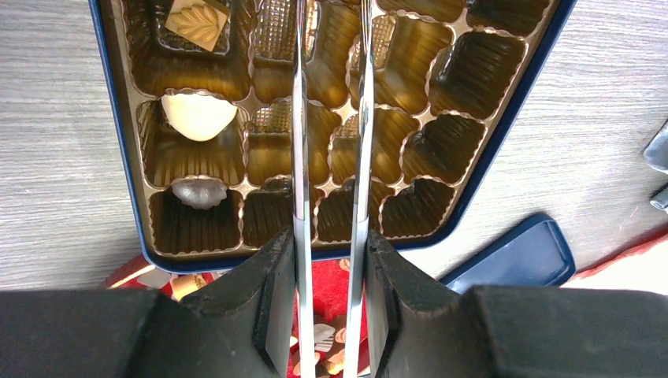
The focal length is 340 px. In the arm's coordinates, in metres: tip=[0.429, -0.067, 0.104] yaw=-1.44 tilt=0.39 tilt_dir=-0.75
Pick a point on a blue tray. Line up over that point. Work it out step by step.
Blue tray: at (179, 267)
Where the gripper would land: (307, 185)
Gap right in the image ≈ -0.071 m
Gap up in the image ≈ -0.032 m
Image right, in the arm's axes = (cos(yaw), sin(yaw)) = (cos(-1.44), sin(-1.44)) = (0.130, -0.991)
Image up, in the arm's axes = (-sin(yaw), cos(yaw)) = (0.991, 0.130)
Move = gap right · image right + gap up · image up = -0.071 · (0.130, -0.991) + (-0.032) · (0.991, 0.130) = (-0.041, 0.066) m
Target = tip + move = (0.429, -0.067) + (-0.041, 0.066) = (0.388, -0.001) m
Distance to move = √((-0.041)² + 0.066²) = 0.078 m
Lined up before moving (within 0.02 m)? 0.078 ≥ 0.02, so no
